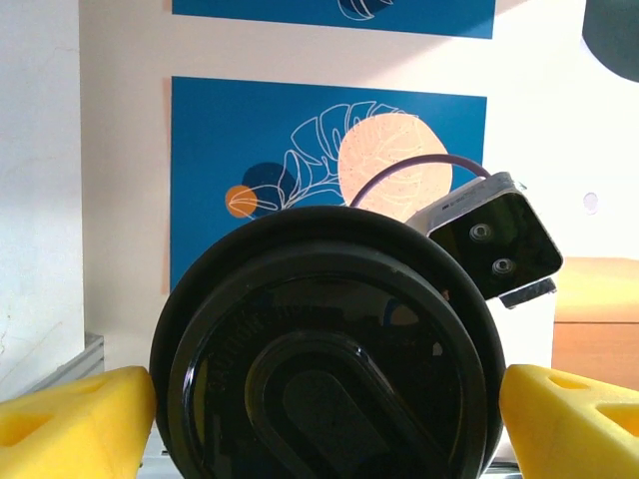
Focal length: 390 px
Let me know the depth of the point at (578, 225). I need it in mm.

~973 millimetres.

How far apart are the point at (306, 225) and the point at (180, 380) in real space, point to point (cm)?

~4.8 centimetres.

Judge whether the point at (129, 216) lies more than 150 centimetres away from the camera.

No.

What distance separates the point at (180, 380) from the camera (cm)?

~9.1 centimetres.

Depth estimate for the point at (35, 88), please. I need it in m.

~0.533 metres.

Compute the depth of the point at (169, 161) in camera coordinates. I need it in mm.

~741 millimetres.

